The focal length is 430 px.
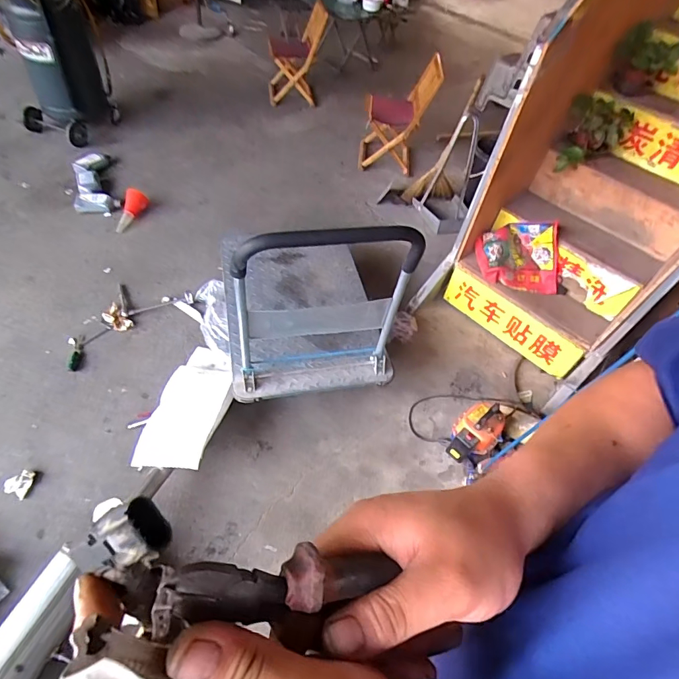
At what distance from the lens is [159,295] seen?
1.912 m

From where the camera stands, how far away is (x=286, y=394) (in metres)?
1.430

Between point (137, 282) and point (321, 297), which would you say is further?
point (137, 282)

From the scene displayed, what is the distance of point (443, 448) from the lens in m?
1.488

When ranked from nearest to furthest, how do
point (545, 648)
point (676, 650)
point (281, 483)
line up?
point (676, 650) → point (545, 648) → point (281, 483)

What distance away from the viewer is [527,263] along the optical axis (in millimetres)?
1806

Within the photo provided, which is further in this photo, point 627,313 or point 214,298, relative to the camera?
point 214,298

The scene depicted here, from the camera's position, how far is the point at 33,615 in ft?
3.317

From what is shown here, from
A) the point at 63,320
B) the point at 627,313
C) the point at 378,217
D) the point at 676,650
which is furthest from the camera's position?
the point at 378,217

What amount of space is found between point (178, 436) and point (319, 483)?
476mm

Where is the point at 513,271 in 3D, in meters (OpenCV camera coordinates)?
(0.712, -0.277, 1.783)

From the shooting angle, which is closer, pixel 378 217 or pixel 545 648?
pixel 545 648

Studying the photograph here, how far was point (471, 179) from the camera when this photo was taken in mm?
2457

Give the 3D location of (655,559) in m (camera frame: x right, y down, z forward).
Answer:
(0.143, 0.100, 0.195)

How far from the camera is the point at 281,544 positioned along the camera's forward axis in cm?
129.0

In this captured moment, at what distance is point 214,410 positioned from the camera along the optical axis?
142.4 cm

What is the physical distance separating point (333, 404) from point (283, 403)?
0.579 feet

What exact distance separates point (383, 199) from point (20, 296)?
1.872 metres

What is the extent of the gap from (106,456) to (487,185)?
1.688 metres

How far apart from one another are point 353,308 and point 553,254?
3.251 feet

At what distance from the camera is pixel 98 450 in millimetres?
1382

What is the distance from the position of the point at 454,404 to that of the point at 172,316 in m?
1.177

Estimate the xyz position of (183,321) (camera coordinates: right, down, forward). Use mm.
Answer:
(-641, -71, 1753)
